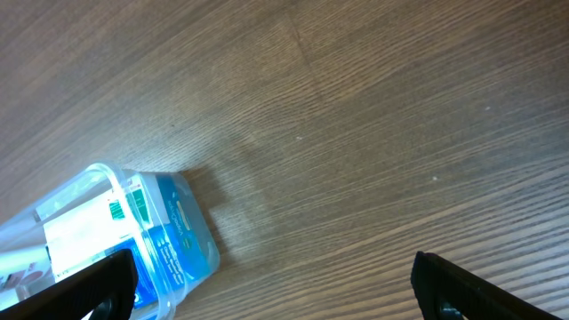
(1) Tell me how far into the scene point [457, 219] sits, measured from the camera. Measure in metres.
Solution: 0.234 m
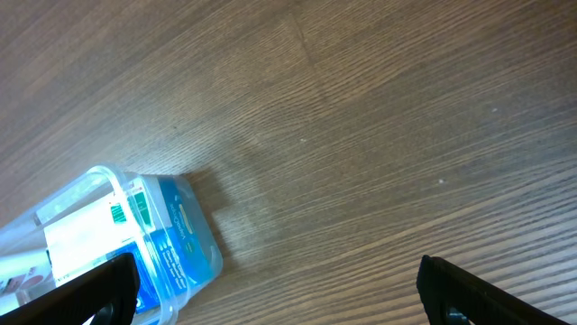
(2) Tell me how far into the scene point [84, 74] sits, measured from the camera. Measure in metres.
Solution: 0.351 m
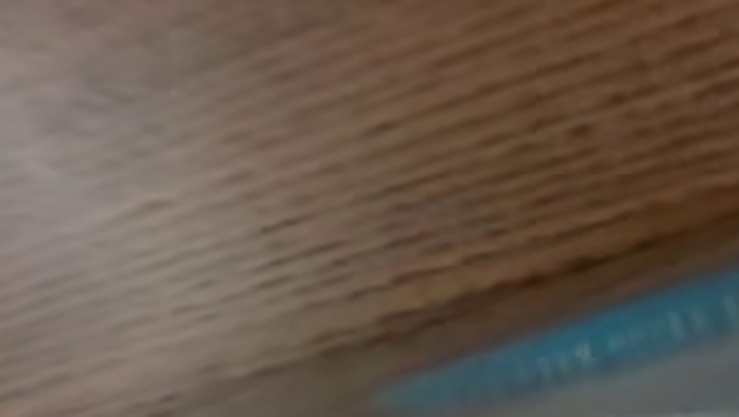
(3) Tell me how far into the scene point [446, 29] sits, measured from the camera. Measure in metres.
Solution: 0.142 m
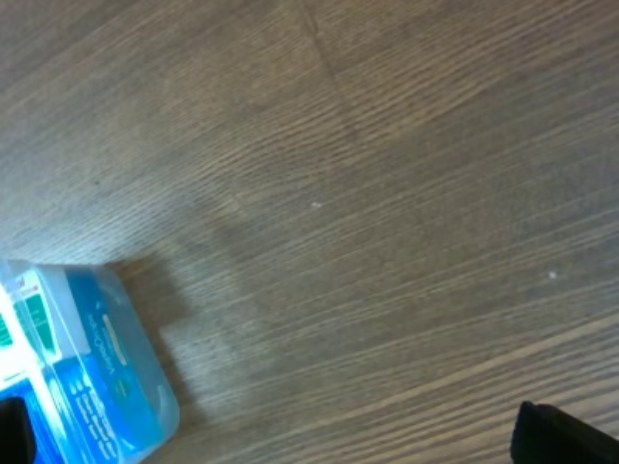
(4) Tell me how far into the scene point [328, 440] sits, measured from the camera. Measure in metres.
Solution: 0.269 m
